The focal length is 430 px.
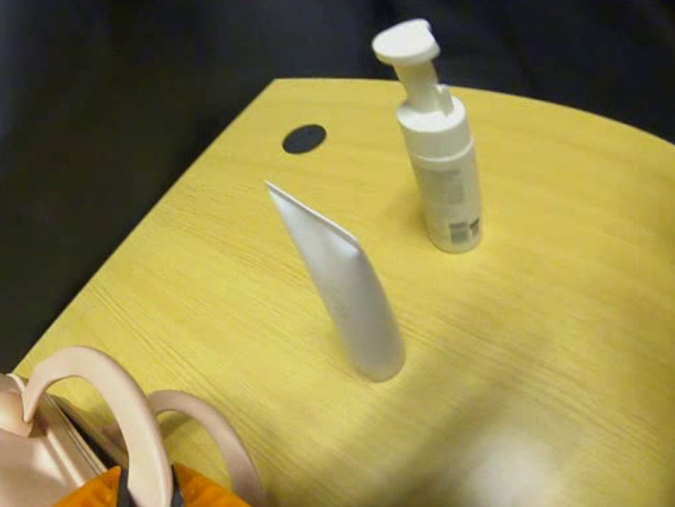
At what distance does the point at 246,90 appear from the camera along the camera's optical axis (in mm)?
570

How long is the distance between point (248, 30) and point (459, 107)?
0.449 metres

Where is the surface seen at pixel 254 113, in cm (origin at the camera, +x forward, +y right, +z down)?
(57.3, -10.4, -23.0)

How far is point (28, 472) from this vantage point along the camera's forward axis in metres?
0.103

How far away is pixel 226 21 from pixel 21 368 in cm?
61.0

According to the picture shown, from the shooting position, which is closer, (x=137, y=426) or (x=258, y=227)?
(x=137, y=426)

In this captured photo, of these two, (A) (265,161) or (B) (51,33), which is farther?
(A) (265,161)

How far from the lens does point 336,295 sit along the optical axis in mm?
191

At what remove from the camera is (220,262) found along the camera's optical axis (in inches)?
15.90

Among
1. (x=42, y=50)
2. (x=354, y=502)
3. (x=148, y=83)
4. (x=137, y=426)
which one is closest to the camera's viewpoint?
(x=137, y=426)

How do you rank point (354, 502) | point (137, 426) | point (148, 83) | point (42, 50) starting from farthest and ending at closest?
point (148, 83) > point (42, 50) > point (354, 502) > point (137, 426)

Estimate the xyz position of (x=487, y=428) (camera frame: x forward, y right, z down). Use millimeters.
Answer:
(245, 112, 119)

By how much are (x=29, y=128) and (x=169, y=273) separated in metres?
0.238

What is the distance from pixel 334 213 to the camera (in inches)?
15.94

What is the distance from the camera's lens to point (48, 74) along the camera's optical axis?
0.329 metres

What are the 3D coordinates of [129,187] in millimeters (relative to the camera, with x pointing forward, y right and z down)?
(461, -248, -98)

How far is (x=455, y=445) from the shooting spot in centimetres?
24.3

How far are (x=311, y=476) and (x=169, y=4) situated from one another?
23.25 inches

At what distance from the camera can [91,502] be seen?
0.080 m

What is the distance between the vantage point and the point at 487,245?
339 millimetres

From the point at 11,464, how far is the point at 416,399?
0.803 ft

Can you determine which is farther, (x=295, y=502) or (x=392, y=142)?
(x=392, y=142)

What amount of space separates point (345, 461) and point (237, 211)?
12.23 inches
